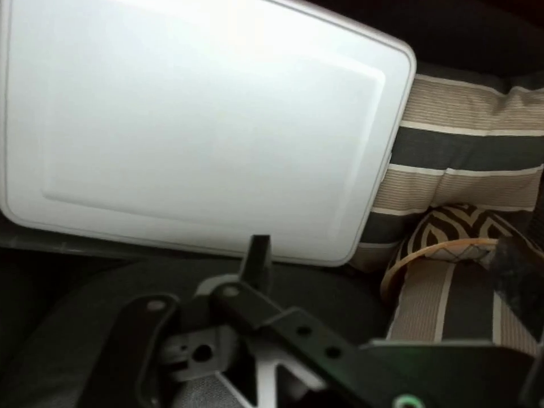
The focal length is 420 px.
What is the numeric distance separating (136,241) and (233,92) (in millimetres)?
275

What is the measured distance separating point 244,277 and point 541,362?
7.9 centimetres

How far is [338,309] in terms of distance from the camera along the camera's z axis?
68.4 centimetres

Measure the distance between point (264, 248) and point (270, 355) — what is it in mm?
55

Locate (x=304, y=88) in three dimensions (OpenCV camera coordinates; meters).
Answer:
(0.050, -0.176, 0.633)

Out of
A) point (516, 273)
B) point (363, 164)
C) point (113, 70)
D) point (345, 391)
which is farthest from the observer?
point (363, 164)

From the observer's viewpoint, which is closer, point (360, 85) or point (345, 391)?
point (345, 391)

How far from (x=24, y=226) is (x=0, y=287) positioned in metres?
0.09

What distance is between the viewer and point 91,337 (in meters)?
0.55

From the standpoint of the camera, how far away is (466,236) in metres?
0.65

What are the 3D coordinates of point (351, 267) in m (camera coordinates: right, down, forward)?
(0.154, 0.123, 0.791)

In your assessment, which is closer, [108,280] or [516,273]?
[516,273]

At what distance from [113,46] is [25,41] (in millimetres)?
100

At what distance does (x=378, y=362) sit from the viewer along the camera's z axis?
0.08m

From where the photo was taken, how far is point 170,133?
622 millimetres

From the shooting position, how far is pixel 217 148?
643 millimetres

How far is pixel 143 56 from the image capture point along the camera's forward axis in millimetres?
578

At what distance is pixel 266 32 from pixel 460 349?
577mm

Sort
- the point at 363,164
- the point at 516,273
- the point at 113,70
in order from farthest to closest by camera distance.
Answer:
the point at 363,164
the point at 113,70
the point at 516,273

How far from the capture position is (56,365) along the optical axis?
20.68 inches

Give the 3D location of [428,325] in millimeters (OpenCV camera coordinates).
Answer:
(236, 183, 609)

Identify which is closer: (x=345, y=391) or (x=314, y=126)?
(x=345, y=391)

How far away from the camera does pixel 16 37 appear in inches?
21.23
